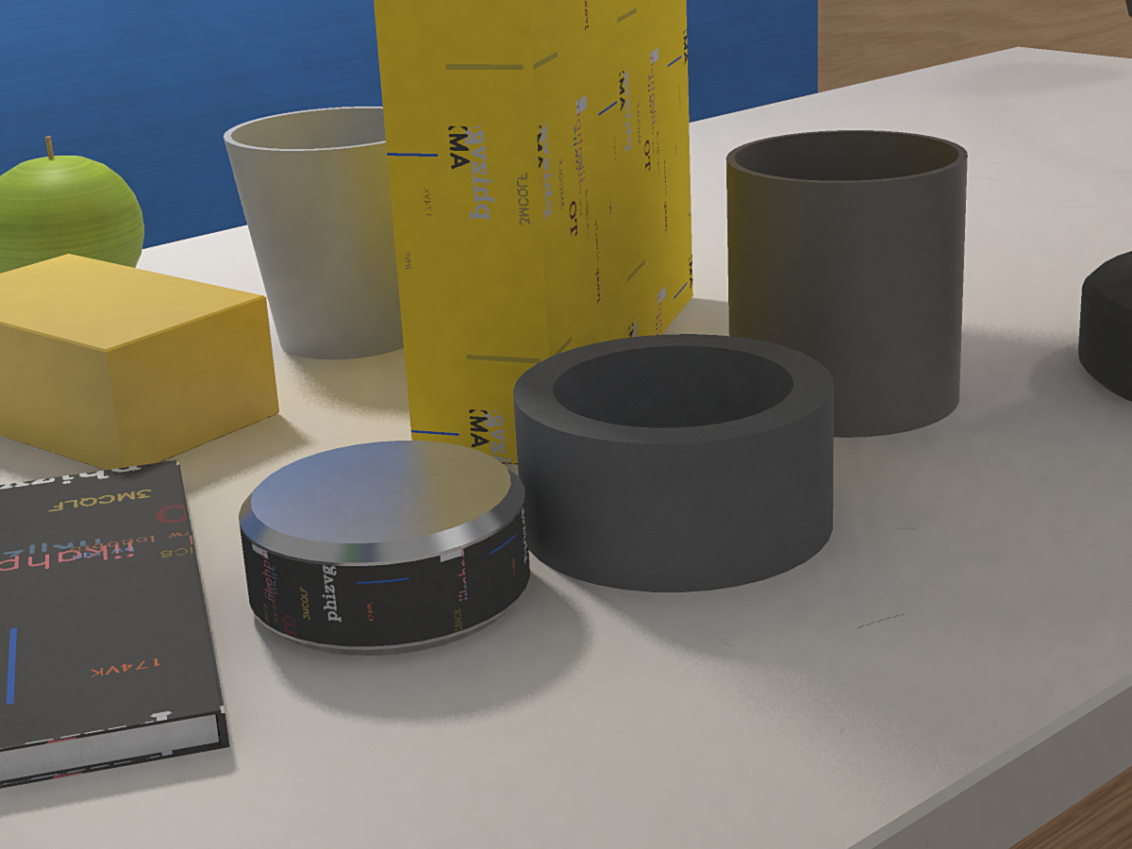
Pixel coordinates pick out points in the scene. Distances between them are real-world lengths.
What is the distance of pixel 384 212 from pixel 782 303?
184mm

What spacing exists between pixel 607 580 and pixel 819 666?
0.257 ft

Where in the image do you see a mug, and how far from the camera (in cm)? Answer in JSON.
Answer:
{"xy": [855, 266], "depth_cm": 61.0}

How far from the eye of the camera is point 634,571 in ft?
1.72

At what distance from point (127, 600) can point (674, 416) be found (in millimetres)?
194

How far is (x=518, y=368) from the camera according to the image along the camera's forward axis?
0.61m

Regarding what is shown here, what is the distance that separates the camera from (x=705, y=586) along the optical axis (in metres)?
0.52

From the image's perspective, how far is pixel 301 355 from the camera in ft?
2.46

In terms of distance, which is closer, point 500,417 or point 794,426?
point 794,426

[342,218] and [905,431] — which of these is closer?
[905,431]

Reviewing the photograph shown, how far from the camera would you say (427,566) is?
48.6cm

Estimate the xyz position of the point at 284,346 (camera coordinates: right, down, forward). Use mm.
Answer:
(-122, -34, 758)

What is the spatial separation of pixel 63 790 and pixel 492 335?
232 mm

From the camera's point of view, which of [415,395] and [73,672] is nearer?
[73,672]

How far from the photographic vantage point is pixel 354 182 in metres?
0.71

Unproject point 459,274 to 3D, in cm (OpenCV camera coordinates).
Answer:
(-3.7, -5.2, 60.4)

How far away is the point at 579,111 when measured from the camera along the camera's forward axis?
620 mm

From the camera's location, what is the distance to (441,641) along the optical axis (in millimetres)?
497
